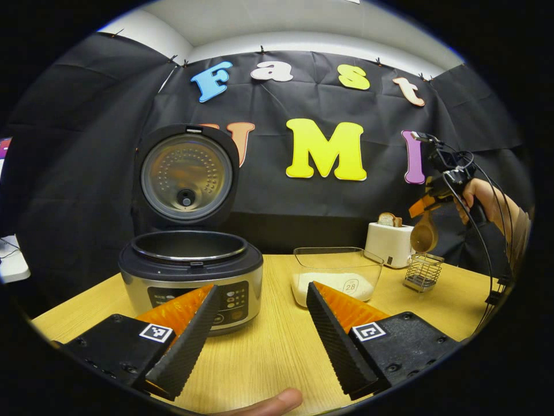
### What's the depth of the rice cooker @ x=189, y=279 in this frame? Round it. Spell it out.
sixteen centimetres

### How far are the white toaster @ x=389, y=242 and the rice cooker @ x=189, y=279 from each other? Round it. Spell it out.
sixty-one centimetres

### Distance of the surface at x=311, y=211 from the lens? Round it. Spell it out.
sixty-eight centimetres

### In this image, which is closer: the surface at x=259, y=246 or the white toaster @ x=389, y=242?
the white toaster @ x=389, y=242

### What depth does the camera see the surface at x=254, y=88 at? Round it. Spell it out.
seventy-one centimetres

### At what distance from the camera does the surface at x=255, y=182 appear? Round it. Spell it out.
sixty-nine centimetres

### What's the distance from my viewpoint to the surface at x=262, y=105? Round it. Spell it out.
seventy-one centimetres

